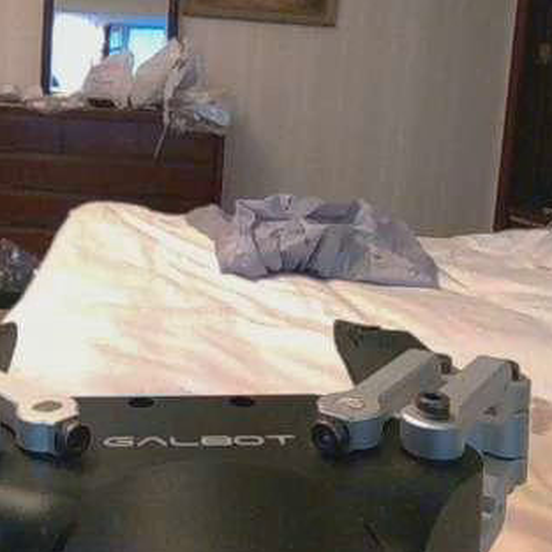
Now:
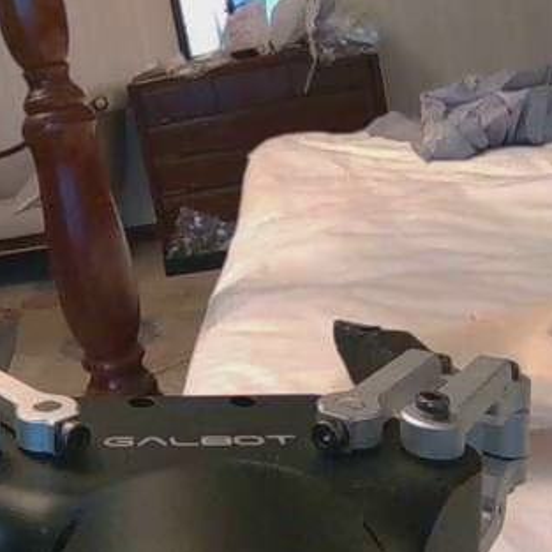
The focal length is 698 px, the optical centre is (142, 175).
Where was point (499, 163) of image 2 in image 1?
[282, 294]
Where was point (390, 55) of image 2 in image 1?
[237, 141]
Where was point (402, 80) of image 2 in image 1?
[243, 168]
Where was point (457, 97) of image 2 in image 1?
[268, 213]
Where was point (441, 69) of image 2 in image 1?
[279, 167]
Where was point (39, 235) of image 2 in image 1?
out of view
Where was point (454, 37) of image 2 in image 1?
[296, 138]
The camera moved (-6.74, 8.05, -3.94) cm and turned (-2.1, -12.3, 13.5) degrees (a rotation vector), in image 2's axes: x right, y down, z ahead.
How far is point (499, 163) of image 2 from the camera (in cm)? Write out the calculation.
Same point in image 1: (282, 294)
Lens distortion: small
Without the rotation = (282, 294) rotated by (2.1, 12.3, -13.5) degrees = (468, 219)
Parallax in y = 219 − 163 = 56 px
Pixels from centre = 219 − 175 = 44 px
Depth = (focal length × move down − pixels from centre × move ahead) / parallax = (698 × 8.05 − 44 × (-3.94)) / 56 = (5618.9 − (-173.36)) / 56 = 5792.26 / 56 = 103.4 cm
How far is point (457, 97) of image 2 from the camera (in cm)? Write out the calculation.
Same point in image 1: (268, 213)
Lens distortion: small
Without the rotation = (268, 213) rotated by (2.1, 12.3, -13.5) degrees = (433, 138)
Parallax in y = 138 − 97 = 41 px
Pixels from centre = 138 − 175 = -37 px
Depth = (focal length × move down − pixels from centre × move ahead) / parallax = (698 × 8.05 − (-37) × (-3.94)) / 41 = (5618.9 − 145.78) / 41 = 5473.12 / 41 = 133.5 cm
